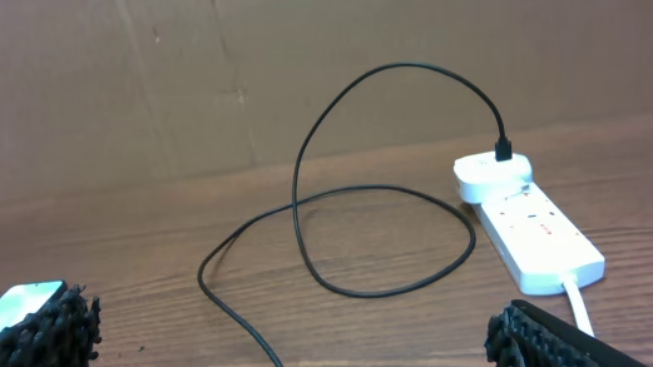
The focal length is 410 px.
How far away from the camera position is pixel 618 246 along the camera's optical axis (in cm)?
35.3

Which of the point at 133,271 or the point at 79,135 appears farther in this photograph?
the point at 79,135

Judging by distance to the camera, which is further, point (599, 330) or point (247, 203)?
point (247, 203)

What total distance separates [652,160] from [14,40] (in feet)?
2.849

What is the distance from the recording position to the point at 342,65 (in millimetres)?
578

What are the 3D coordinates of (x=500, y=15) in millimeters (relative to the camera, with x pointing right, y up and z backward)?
(227, 220, -535)

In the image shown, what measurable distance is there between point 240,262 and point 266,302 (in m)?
0.076

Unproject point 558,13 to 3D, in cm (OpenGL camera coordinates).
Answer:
(29.8, 22.0, -53.0)

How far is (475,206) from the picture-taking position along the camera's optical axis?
1.383 feet

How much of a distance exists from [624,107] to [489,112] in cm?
17.9

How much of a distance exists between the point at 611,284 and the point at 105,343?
42.3cm

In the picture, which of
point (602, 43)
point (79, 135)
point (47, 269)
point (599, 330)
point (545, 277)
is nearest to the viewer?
point (599, 330)

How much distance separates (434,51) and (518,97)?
0.452ft

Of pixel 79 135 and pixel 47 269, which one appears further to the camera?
pixel 79 135

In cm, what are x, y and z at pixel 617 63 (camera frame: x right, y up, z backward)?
(38.8, 16.1, -55.6)

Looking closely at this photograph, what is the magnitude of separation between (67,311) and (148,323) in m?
0.333

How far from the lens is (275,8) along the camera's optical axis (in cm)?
54.8

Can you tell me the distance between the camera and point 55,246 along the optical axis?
54.8 cm

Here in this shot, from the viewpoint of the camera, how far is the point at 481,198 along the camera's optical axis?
399mm

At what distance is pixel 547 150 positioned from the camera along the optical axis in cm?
51.4

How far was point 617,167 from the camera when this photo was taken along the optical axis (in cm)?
45.4

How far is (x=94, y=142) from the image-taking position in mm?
660

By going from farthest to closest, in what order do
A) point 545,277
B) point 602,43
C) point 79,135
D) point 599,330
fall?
point 79,135 → point 602,43 → point 545,277 → point 599,330
